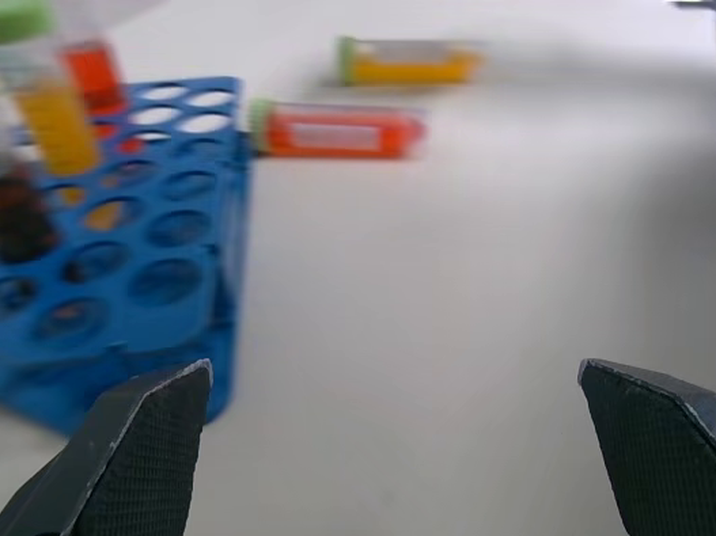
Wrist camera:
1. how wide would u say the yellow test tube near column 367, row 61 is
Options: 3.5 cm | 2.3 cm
3.5 cm
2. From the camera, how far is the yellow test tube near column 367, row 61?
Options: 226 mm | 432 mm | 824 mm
432 mm
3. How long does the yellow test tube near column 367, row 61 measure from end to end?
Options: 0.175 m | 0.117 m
0.117 m
